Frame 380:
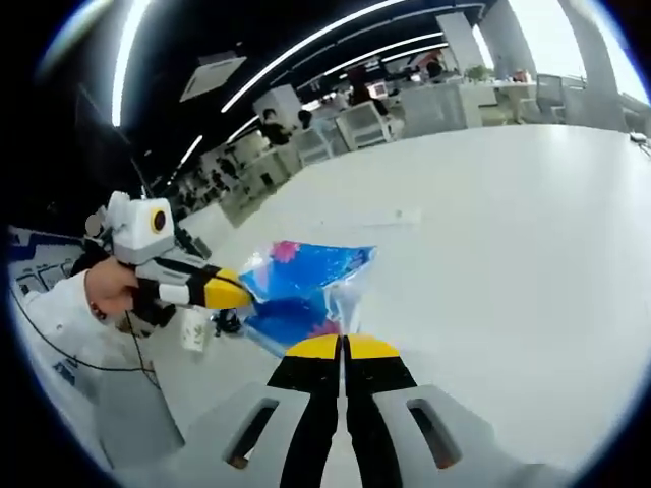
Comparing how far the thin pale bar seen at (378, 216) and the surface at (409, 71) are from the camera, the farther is the surface at (409, 71).
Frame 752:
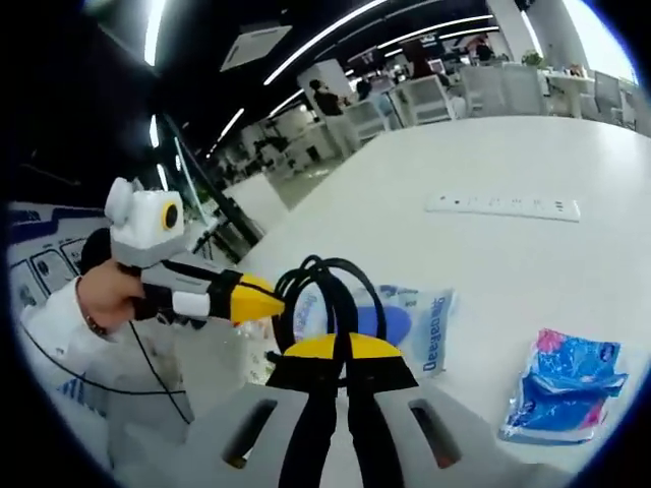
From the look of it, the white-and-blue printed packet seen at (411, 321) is 0.22 m from the camera.
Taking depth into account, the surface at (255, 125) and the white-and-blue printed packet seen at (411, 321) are 5.55 m apart.
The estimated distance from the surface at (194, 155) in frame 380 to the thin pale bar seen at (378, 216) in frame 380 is 5.84 m.
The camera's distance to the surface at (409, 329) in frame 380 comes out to 0.23 m.
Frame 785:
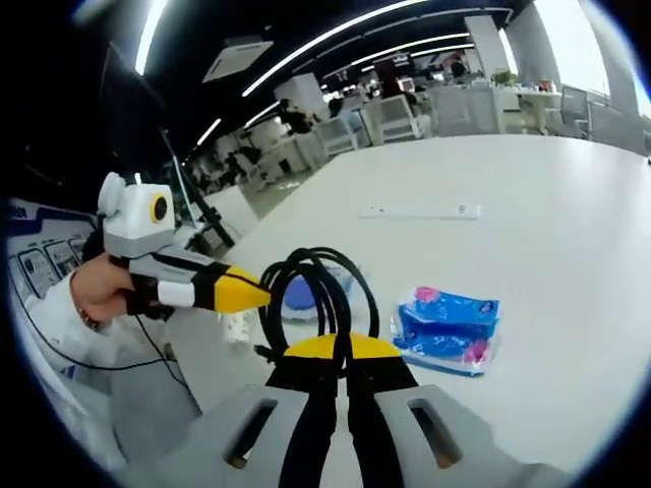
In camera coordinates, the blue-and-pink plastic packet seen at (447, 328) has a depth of 0.21 m.
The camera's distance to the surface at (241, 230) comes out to 2.06 m.
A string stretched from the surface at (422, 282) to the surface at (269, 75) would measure 5.36 m.
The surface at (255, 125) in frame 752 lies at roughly 4.50 m from the camera.
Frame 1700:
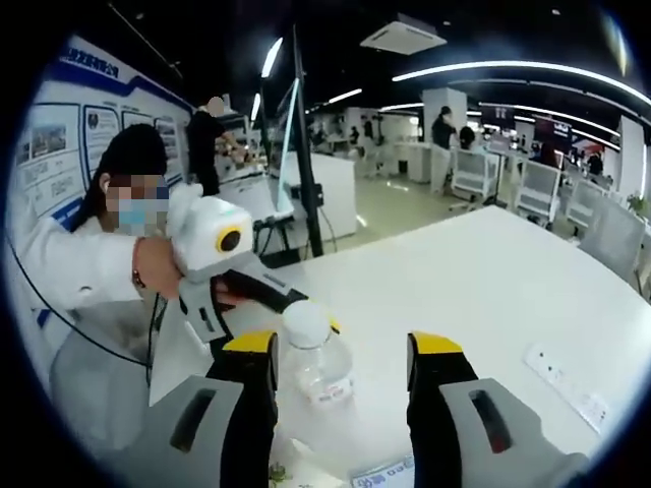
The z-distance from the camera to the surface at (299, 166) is 0.51 m.
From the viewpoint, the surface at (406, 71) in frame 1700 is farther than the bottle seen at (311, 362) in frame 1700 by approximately 3.49 m.
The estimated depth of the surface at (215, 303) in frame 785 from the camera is 0.15 m.
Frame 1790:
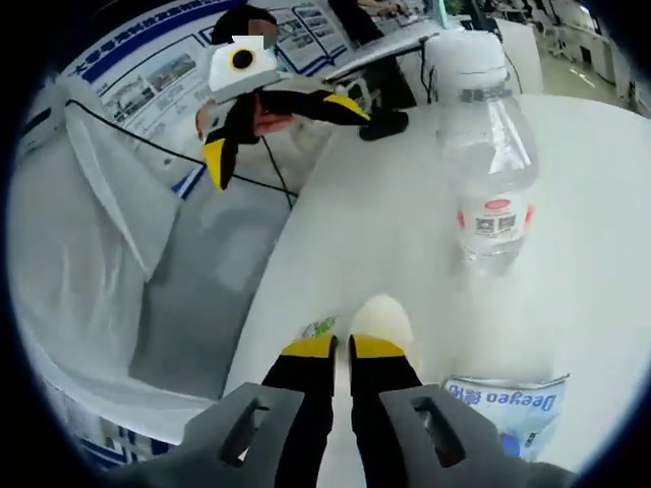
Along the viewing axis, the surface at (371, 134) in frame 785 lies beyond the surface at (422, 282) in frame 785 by 3.06 m.
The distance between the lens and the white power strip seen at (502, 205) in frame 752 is 0.28 m.
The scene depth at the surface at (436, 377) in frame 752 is 0.16 m.
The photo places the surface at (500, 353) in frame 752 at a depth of 0.14 m.
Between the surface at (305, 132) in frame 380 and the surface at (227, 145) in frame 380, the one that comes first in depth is the surface at (305, 132) in frame 380.
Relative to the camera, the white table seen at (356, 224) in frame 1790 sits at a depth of 0.27 m.
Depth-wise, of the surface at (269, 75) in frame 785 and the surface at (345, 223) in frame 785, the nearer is the surface at (345, 223) in frame 785.
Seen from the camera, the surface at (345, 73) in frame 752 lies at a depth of 4.09 m.
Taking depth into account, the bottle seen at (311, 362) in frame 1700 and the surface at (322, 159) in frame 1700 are 2.03 m apart.
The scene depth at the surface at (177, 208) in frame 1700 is 0.14 m.
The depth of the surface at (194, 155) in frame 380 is 4.37 m.
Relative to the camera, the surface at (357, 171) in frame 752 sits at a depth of 0.70 m.
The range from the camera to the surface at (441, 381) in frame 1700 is 0.06 m.
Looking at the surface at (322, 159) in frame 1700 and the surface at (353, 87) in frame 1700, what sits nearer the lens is the surface at (322, 159) in frame 1700.
